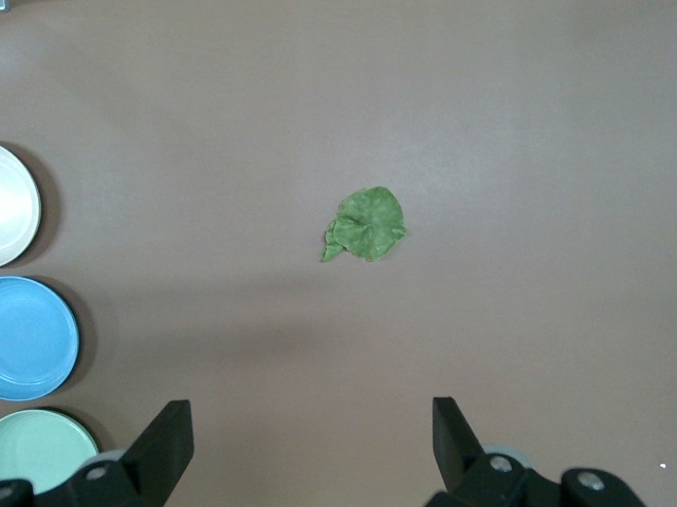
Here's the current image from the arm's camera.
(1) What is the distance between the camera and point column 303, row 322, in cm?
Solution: From where the picture was taken, point column 303, row 322 is about 64.2 centimeters away.
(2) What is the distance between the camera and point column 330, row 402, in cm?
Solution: From where the picture was taken, point column 330, row 402 is about 65.4 centimeters away.
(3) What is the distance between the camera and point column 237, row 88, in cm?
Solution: From where the picture was taken, point column 237, row 88 is about 61.0 centimeters away.
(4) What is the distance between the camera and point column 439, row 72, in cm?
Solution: From where the picture was taken, point column 439, row 72 is about 60.1 centimeters away.
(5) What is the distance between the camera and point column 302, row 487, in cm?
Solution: From where the picture was taken, point column 302, row 487 is about 66.9 centimeters away.
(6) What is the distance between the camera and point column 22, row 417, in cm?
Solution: From where the picture was taken, point column 22, row 417 is about 65.3 centimeters away.
